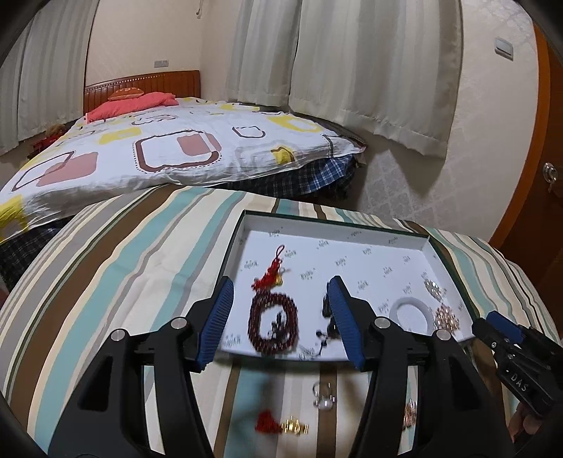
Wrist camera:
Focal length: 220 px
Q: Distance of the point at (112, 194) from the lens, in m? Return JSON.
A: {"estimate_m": 0.384}
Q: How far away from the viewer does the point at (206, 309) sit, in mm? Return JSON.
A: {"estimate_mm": 82}
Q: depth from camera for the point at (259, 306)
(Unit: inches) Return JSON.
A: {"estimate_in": 8.8}
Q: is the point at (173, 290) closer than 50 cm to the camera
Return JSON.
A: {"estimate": true}
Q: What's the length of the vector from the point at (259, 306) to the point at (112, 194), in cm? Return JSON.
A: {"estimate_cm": 43.1}
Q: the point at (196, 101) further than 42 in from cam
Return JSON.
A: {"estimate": true}
